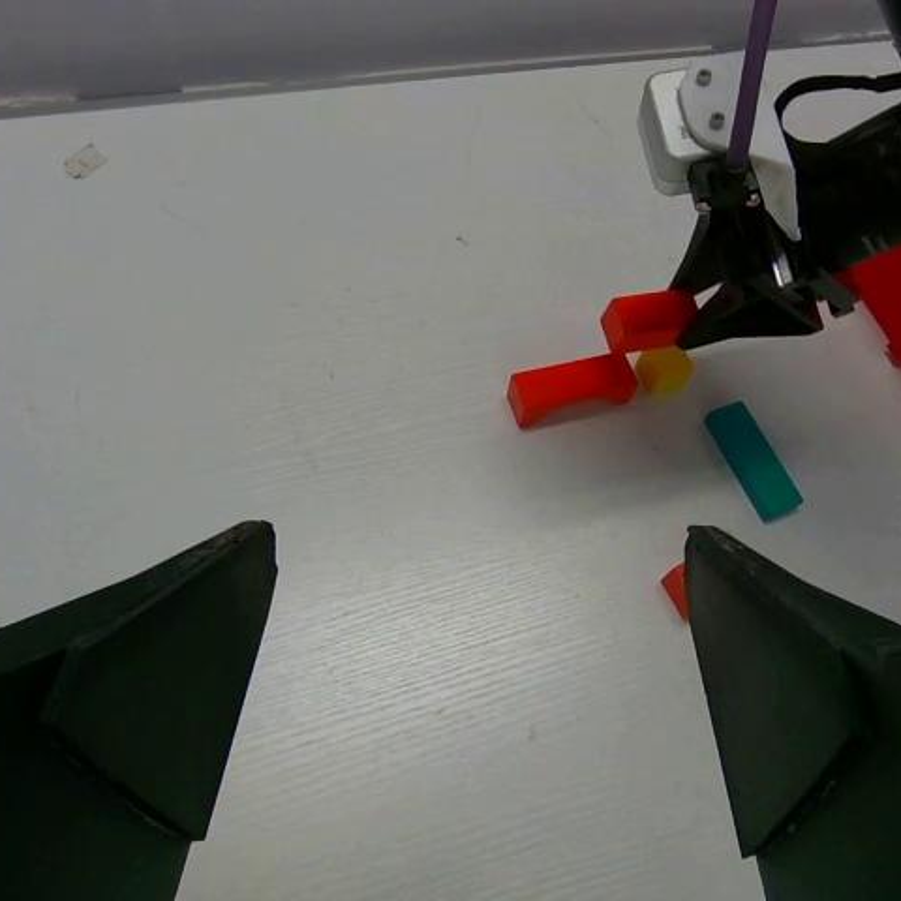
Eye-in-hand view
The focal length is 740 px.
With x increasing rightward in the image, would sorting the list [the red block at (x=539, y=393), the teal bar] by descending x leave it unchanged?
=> no
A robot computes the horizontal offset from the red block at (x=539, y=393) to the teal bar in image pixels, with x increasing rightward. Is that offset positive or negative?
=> positive
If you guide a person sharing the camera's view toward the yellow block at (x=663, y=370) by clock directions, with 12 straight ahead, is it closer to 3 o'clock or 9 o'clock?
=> 3 o'clock
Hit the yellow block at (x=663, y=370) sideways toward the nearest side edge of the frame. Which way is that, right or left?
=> right
